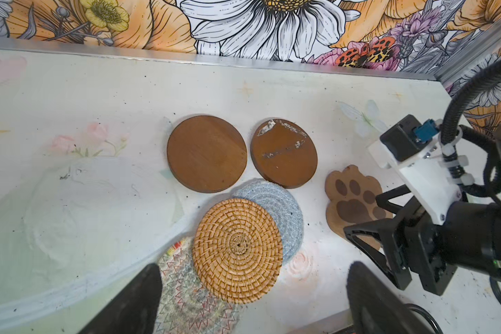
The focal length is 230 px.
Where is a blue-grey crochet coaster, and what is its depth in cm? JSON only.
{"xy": [288, 213], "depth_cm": 32.0}
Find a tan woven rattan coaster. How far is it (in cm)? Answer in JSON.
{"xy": [237, 250], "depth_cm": 27.1}
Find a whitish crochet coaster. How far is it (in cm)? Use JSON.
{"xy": [191, 318], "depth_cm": 23.7}
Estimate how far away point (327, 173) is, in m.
0.381
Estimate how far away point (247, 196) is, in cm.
31.5
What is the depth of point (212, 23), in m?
0.403
